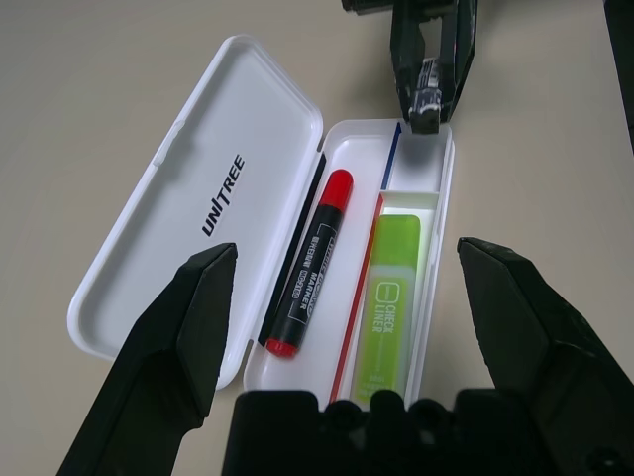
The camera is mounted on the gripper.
Give me the width of the marker near [302, 288], please. I need it in centimetres. Return JSON.
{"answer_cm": 1.8}
Give me the width of the red cap near [335, 195], please. I need it in centimetres. Return JSON.
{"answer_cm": 1.7}
Which one is closer to the lens, the lime-green highlighter near [381, 361] or the red cap near [335, 195], in this image? Return JSON.
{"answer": "lime-green highlighter"}
How far apart, point to point, are the lid near [230, 173] and the red cap near [335, 195] (centimetres)? Return JSON.
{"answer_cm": 6.6}
